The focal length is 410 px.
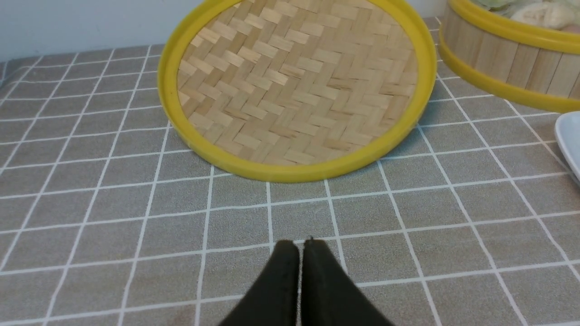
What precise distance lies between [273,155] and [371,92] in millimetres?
113

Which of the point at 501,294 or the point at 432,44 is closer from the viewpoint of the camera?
the point at 501,294

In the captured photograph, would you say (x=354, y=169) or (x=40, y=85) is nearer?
(x=354, y=169)

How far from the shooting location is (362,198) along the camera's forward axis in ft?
1.024

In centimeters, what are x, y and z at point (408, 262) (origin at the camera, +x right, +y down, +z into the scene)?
(7.6, 6.2, 26.9)

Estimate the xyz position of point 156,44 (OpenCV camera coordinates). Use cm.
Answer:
(-17.6, -16.2, 53.7)

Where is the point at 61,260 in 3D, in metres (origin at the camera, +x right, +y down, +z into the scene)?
(-0.158, 0.064, 0.284)

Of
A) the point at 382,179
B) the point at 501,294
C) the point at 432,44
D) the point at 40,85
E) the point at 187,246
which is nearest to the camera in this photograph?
the point at 501,294

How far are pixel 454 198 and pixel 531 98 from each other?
0.152m

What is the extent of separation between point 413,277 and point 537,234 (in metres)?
0.094

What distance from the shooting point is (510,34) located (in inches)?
14.36

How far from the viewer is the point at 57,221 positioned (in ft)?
1.022

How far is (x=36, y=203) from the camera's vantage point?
327 mm

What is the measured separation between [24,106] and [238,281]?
0.333 m

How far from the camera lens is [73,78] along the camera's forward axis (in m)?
0.474

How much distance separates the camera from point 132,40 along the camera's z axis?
0.534 m

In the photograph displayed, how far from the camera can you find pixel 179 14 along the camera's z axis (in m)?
0.511

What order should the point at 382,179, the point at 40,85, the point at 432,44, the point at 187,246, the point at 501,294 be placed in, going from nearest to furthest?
the point at 501,294
the point at 187,246
the point at 382,179
the point at 432,44
the point at 40,85

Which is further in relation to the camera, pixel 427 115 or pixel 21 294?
pixel 427 115

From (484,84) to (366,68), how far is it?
121 mm

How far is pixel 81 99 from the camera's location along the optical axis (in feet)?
1.440

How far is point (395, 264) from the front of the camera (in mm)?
268

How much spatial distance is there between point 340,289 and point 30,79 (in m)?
0.519
